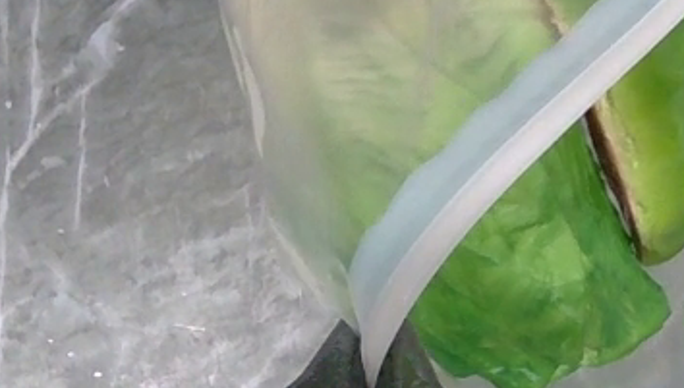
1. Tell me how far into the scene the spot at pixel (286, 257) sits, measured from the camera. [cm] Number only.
39.9
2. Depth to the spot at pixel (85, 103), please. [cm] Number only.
37.4
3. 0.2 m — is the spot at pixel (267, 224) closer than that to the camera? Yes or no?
No
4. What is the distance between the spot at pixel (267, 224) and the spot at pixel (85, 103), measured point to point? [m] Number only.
0.096
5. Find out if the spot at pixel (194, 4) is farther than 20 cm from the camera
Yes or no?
Yes
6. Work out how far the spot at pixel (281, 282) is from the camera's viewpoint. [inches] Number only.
15.8
